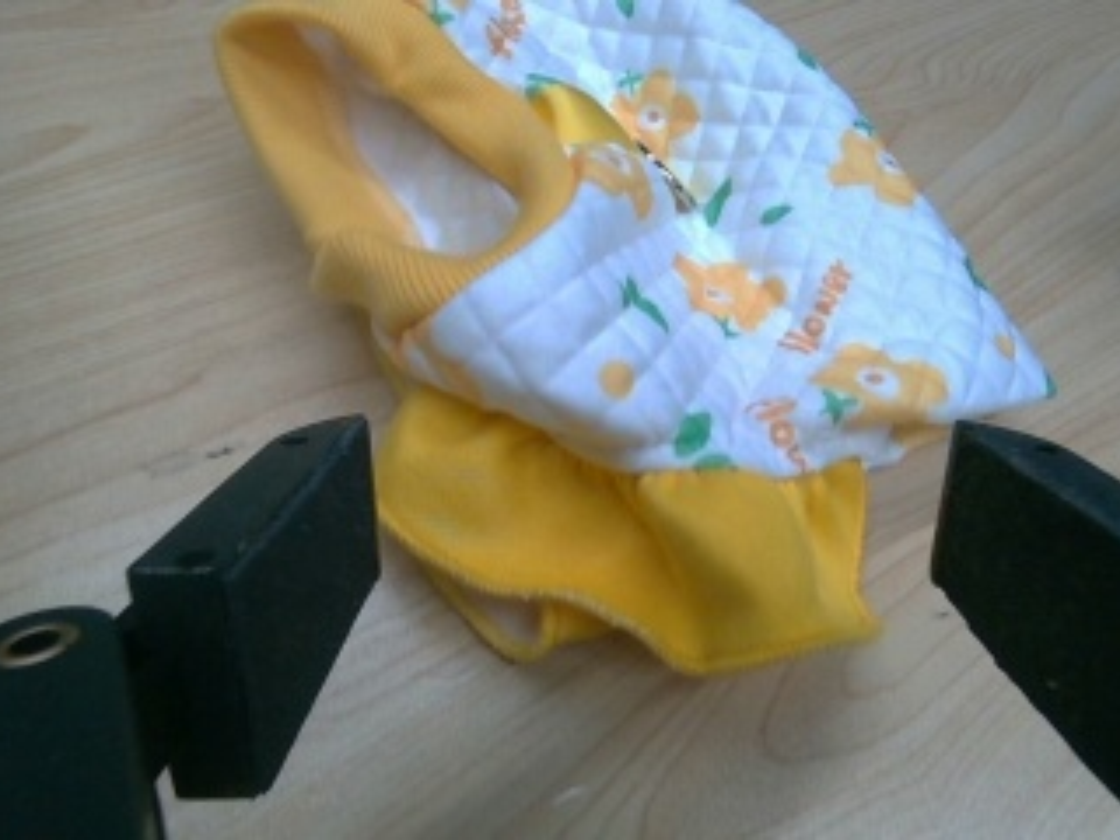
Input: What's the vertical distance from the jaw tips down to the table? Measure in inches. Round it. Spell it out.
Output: Two inches
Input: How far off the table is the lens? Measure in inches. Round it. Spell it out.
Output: Six inches
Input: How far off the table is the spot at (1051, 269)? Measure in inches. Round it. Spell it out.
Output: Zero inches
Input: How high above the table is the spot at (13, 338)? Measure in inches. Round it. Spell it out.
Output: Zero inches
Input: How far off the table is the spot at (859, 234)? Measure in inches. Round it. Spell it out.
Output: One inch
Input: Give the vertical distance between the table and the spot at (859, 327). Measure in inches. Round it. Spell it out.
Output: One inch
